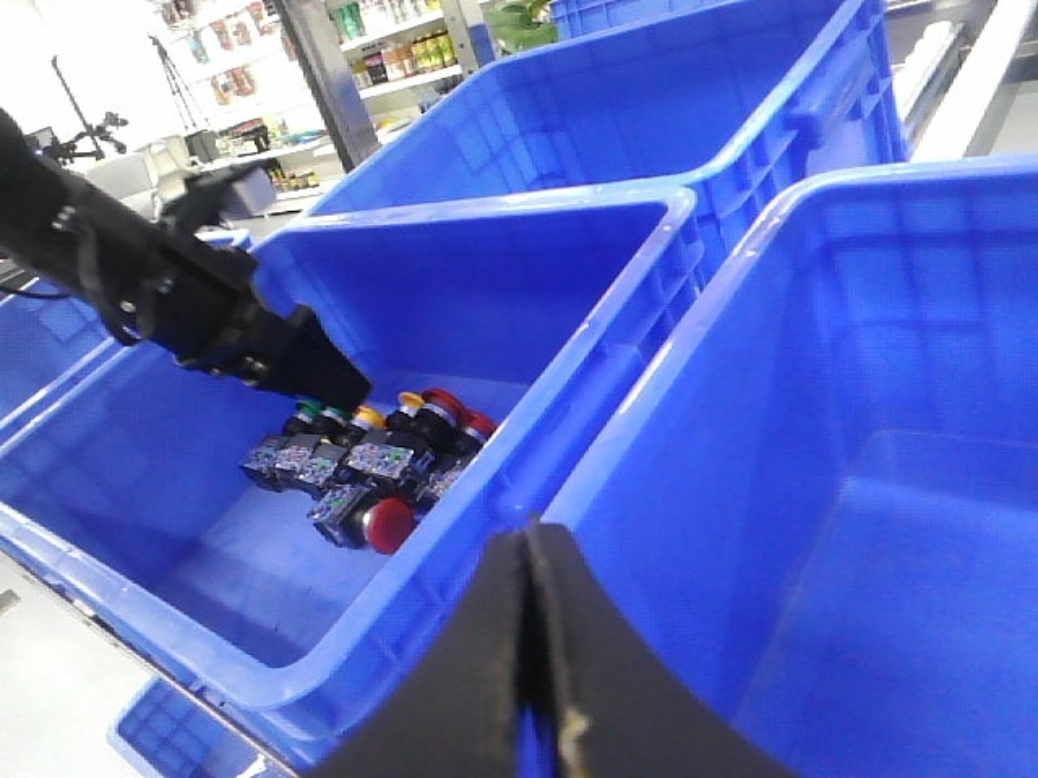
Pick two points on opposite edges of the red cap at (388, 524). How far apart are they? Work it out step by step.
Real span ≈ 3.6 cm
Opposite edges: (370, 543), (408, 505)
Span in pixels = √((408 − 370)² + (543 − 505)²) = 54 px
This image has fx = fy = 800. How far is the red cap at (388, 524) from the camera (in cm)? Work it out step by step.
Distance = focal length × real span ÷ span in pixels = 800 × 3.6 ÷ 54 = 53.3 cm
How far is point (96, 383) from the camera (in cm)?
59.7
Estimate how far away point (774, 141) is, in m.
0.490
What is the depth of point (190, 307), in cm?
42.9
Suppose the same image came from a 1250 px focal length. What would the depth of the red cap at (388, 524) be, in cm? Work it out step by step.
Distance = focal length × real span ÷ span in pixels = 1250 × 3.6 ÷ 54 = 83.3 cm
